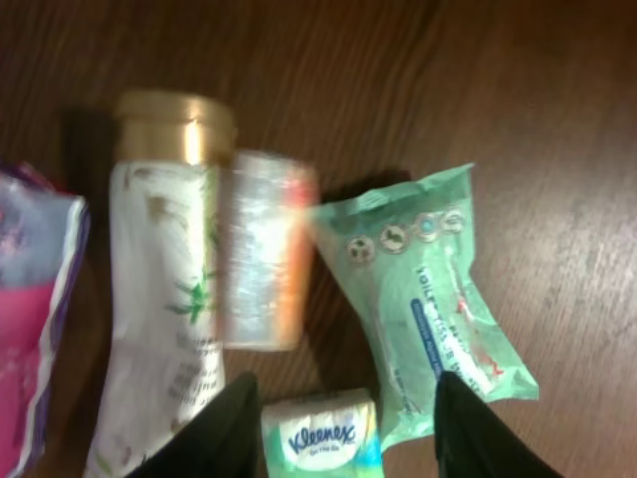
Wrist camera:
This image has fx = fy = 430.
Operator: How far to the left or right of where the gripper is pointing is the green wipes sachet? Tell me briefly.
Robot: Close to 0.8 in to the right.
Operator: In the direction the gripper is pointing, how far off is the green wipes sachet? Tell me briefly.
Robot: Close to 3.6 in.
